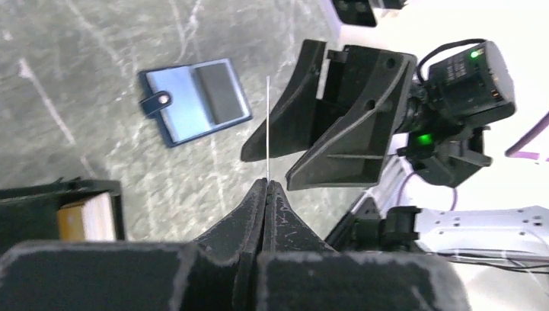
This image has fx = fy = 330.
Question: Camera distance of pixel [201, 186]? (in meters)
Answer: That's 0.459 m.

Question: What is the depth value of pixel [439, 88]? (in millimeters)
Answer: The camera is 289 mm from pixel [439, 88].

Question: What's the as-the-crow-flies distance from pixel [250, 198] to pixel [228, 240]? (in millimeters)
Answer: Close to 36 mm.

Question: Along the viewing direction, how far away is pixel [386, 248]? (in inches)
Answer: The camera is 23.4 in from pixel [386, 248].

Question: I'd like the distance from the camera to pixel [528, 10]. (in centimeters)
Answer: Depth: 56.8 cm.

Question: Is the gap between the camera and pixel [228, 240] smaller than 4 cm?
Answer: no

